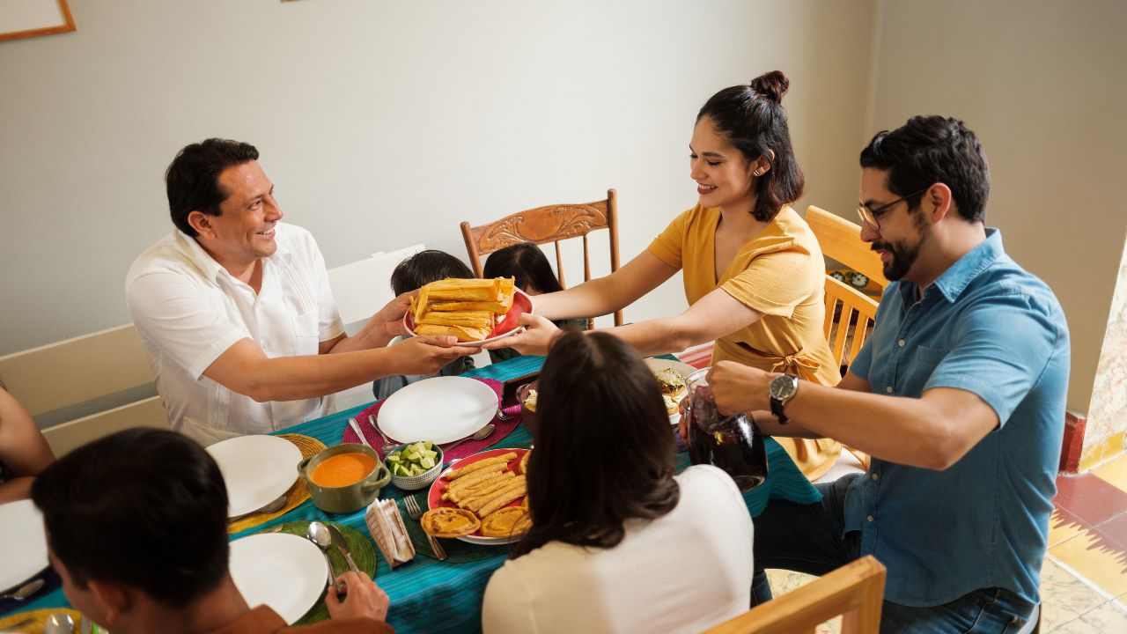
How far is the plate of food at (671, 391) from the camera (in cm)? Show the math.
Edge pixels: (650, 357), (677, 424)
Actual span across the line of sight ≈ 17.0 cm
Span in the image = √((677 − 650)² + (424 − 357)²) = 72 px
Focal length ≈ 730 px
Depth = focal length × actual span / span in the image = 730 × 17.0 / 72 = 172.4 cm
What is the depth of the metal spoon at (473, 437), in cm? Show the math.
Edge pixels: (443, 449), (495, 424)
Actual span across the line of sight ≈ 13.4 cm
Span in the image = √((495 − 443)² + (449 − 424)²) = 58 px
Depth = focal length × actual span / span in the image = 730 × 13.4 / 58 = 168.7 cm
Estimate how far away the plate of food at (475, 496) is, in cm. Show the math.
Edge pixels: (420, 521), (530, 521)
Actual span across the line of sight ≈ 21.7 cm
Span in the image = 530 − 420 = 110 px
Depth = focal length × actual span / span in the image = 730 × 21.7 / 110 = 144.0 cm
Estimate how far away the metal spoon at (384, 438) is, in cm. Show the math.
Edge pixels: (369, 416), (396, 448)
Actual span across the line of sight ≈ 9.8 cm
Span in the image = √((396 − 369)² + (448 − 416)²) = 42 px
Depth = focal length × actual span / span in the image = 730 × 9.8 / 42 = 170.3 cm
